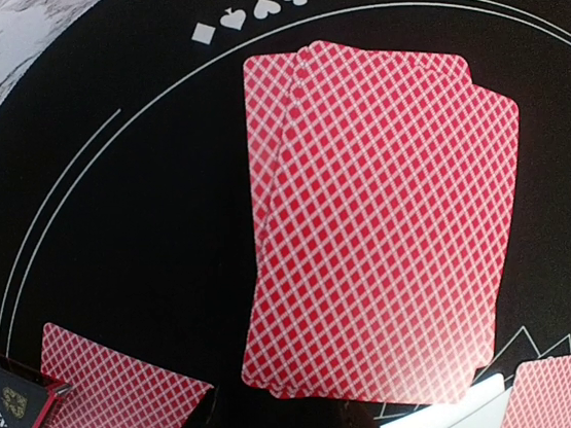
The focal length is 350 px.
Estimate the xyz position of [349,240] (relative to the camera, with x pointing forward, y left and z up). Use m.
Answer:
(0.080, -0.015, -0.006)

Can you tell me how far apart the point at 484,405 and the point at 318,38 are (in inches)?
5.21

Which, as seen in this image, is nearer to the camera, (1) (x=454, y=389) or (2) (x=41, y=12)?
(1) (x=454, y=389)

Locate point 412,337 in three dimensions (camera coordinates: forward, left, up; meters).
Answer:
(0.079, -0.032, -0.031)

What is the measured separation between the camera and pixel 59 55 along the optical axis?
3.87 inches

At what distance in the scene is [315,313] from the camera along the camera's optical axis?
0.259 feet

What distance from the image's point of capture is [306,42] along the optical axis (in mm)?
98

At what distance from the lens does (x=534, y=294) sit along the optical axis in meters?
0.095

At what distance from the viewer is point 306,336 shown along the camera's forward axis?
3.10 inches

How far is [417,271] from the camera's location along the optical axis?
80 millimetres

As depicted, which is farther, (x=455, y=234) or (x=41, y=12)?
(x=41, y=12)

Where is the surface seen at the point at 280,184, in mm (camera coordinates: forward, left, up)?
(81, 1, 7)

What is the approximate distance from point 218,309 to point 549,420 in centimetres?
13.4

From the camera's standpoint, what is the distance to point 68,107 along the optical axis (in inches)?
3.83

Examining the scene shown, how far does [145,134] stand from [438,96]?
8.4 centimetres

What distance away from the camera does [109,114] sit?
0.318ft

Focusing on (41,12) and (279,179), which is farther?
(41,12)

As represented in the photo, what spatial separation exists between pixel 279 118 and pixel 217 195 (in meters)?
0.028

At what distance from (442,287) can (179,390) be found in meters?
0.081

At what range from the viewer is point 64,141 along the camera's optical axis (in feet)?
0.317

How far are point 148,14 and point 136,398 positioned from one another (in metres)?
0.127
